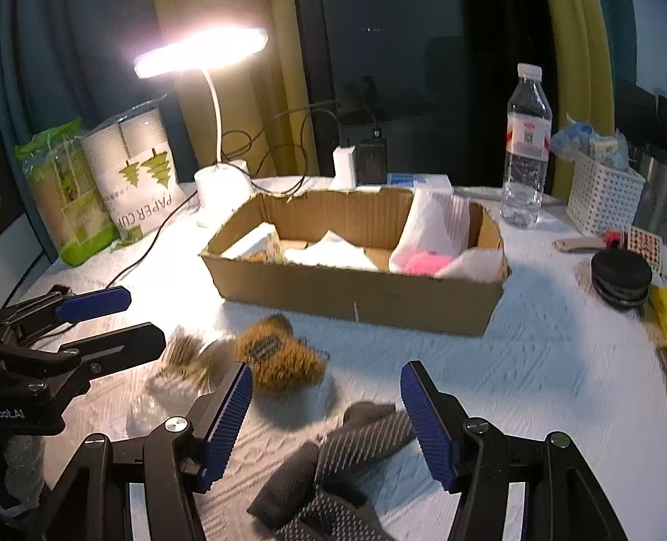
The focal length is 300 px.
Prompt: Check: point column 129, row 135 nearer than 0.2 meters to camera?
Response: No

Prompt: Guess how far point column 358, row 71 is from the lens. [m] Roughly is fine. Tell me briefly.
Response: Looks like 0.69 meters.

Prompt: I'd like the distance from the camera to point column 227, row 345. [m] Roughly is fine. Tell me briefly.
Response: Approximately 0.22 meters.

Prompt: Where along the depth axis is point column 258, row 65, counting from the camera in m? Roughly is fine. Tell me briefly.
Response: Approximately 0.51 meters.

